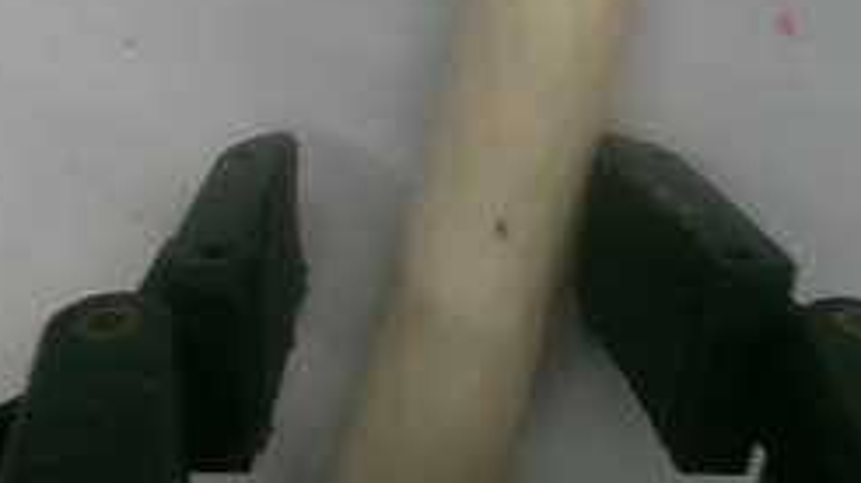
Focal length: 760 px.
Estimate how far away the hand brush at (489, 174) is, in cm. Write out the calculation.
True span ≈ 1.8 cm
Edge pixels: (428, 157), (580, 199)
Apparent span = √((580 − 428)² + (199 − 157)²) = 158 px
Distance = focal length × true span ÷ apparent span = 760 × 1.8 ÷ 158 = 8.7 cm
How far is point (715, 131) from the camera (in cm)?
11.6
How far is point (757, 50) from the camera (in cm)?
11.8
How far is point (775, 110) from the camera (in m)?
0.117
